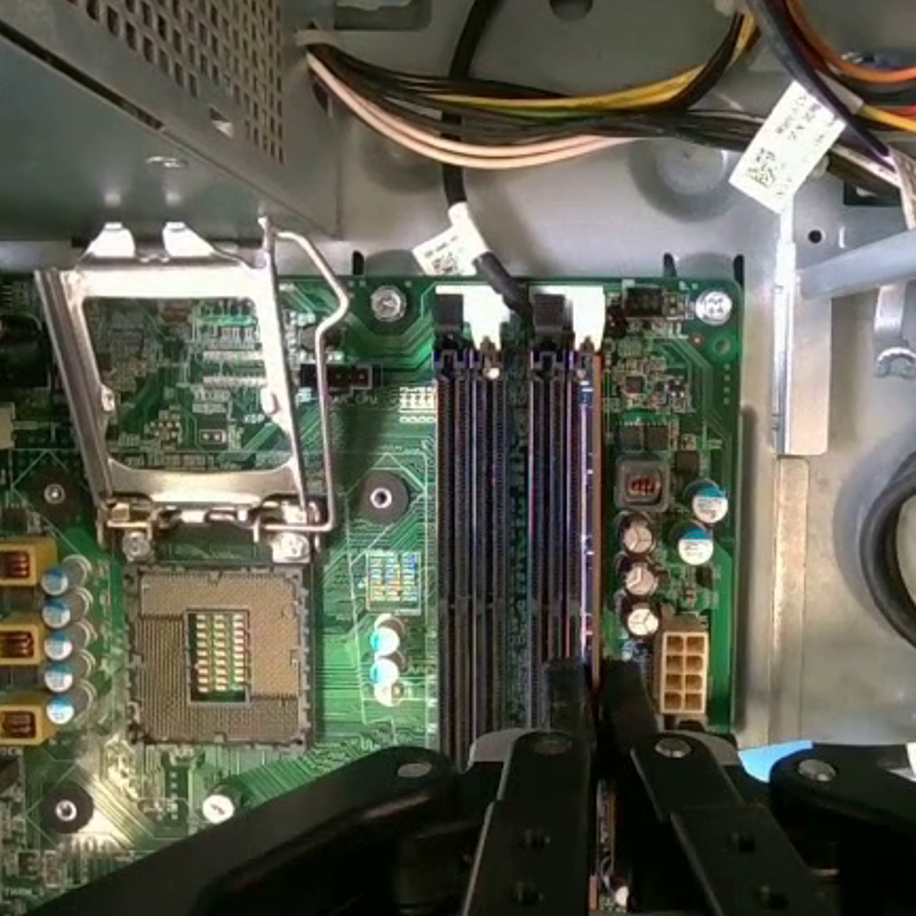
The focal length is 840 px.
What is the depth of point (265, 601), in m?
0.190
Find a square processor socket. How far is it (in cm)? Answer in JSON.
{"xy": [218, 635], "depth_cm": 19.1}
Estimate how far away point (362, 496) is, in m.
0.190
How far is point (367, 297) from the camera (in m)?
0.186
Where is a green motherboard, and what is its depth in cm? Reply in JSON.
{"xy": [81, 694], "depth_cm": 19.0}
